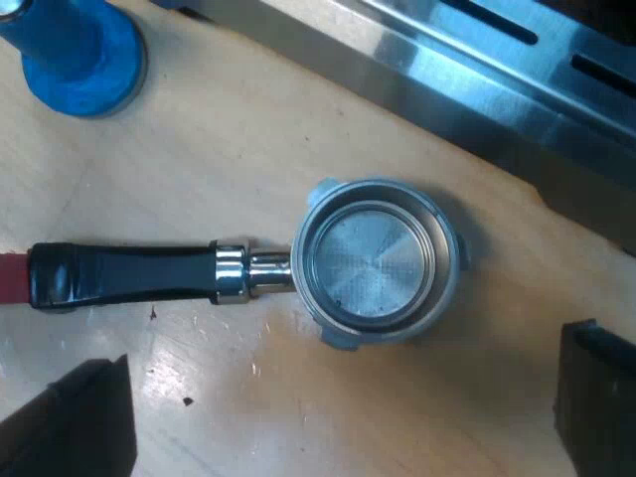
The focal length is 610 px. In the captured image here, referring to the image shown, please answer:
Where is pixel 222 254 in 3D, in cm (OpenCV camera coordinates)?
(-4.0, 0.2, 23.3)

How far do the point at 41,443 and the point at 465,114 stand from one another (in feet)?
0.557

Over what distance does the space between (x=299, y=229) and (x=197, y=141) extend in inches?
3.04

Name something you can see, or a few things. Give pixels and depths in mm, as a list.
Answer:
- blue tamper [79, 50]: 233 mm
- holder [378, 260]: 231 mm

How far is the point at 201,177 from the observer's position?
260 millimetres

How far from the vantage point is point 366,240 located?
231 mm

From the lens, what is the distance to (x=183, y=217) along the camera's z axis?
259 millimetres

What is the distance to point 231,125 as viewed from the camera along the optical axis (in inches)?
10.28

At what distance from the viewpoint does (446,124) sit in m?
0.222

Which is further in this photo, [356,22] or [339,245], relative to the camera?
[339,245]

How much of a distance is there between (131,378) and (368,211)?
0.397 ft

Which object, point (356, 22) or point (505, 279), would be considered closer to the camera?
point (356, 22)

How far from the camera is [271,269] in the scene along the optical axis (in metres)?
0.235

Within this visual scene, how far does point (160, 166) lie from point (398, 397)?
14.0cm

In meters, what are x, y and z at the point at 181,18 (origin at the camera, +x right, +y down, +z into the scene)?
(-0.063, -0.100, 0.265)

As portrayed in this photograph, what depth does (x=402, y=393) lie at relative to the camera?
250 mm

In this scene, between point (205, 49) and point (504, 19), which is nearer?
point (504, 19)

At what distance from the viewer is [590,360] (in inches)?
3.77
